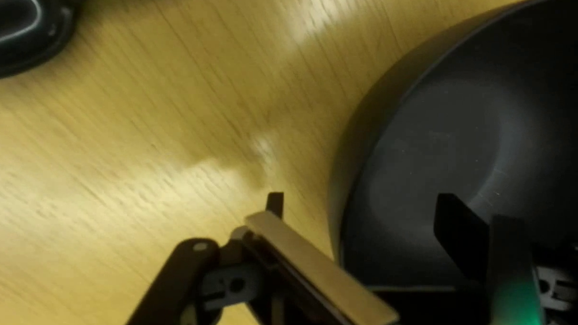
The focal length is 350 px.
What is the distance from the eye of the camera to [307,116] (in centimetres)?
17.9

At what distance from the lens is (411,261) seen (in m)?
0.211

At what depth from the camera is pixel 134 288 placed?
0.193 m

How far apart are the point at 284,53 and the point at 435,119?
9.1 centimetres

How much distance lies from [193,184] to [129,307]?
8.2cm

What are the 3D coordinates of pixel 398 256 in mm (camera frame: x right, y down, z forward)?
(66, 56, 208)

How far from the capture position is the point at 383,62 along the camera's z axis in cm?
17.8

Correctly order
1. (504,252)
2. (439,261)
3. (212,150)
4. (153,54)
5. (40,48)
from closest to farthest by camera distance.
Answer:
1. (504,252)
2. (40,48)
3. (153,54)
4. (212,150)
5. (439,261)

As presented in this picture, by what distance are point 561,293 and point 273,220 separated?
0.097m

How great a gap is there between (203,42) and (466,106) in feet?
0.468

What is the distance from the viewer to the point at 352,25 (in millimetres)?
168

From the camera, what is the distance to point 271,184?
0.622 ft

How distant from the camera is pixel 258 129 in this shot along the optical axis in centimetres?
17.6

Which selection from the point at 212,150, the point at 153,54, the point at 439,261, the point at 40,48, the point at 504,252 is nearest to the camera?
the point at 504,252

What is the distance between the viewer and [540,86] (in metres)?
0.182

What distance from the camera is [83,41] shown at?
0.144 metres

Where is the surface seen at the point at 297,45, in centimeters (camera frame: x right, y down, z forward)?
(0.4, -5.6, 16.5)

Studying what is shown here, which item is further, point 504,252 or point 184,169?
point 184,169

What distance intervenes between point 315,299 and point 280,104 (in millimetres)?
110

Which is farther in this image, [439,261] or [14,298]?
[439,261]

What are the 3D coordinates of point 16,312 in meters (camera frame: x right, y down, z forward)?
(-0.139, 0.076, 0.182)

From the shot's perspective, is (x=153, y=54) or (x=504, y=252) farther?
(x=153, y=54)

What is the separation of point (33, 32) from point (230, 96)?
3.00 inches
